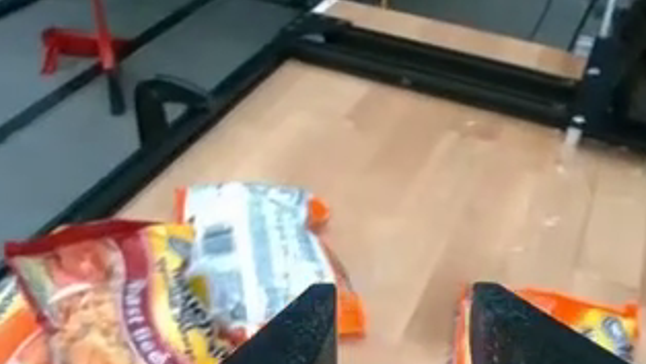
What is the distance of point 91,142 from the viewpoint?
202.8 centimetres

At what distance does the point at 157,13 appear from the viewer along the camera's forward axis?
2.739 metres

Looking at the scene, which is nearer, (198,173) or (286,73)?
(198,173)

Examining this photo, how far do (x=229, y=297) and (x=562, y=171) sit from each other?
1.073ft

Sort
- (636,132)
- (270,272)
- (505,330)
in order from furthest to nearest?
(636,132) > (270,272) > (505,330)

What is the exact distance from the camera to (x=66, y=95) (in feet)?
7.316

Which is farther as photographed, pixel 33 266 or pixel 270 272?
pixel 270 272

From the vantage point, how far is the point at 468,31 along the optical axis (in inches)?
31.14

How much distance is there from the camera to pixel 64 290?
364 mm

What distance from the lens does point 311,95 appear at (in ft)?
2.206

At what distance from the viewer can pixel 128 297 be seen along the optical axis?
374 mm

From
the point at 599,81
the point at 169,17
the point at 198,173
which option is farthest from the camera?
the point at 169,17

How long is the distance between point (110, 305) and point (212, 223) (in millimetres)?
114

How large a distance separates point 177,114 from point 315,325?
57.0 centimetres

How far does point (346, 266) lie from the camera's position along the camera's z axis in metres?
0.483

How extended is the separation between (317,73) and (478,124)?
17.9 centimetres

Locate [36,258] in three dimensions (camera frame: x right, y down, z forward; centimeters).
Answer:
(-15.9, 4.2, 37.1)

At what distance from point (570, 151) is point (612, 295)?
0.180 meters

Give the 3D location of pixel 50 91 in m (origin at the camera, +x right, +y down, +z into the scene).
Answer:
(-0.912, -0.303, 2.250)

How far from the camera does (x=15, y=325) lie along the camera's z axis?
0.377 metres

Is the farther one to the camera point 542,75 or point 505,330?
point 542,75

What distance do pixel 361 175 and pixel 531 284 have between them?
0.171 meters

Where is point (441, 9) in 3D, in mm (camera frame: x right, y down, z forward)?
(522, -762, 2935)
